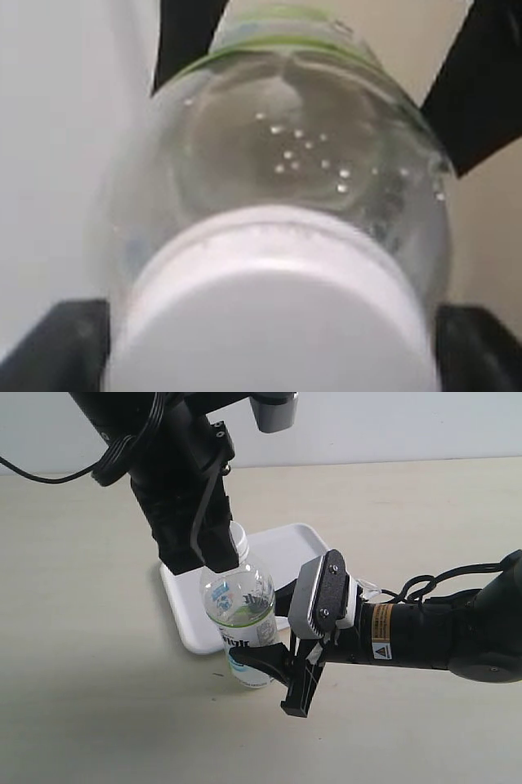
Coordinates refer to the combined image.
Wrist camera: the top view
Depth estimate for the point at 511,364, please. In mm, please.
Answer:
approx. 96 mm
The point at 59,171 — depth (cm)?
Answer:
approx. 34.9 cm
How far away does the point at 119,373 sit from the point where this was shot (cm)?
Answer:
approx. 9.6 cm
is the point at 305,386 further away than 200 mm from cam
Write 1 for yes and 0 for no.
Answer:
0
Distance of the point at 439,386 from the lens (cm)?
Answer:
approx. 9.6 cm
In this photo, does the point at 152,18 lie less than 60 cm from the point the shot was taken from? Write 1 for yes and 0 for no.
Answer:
1
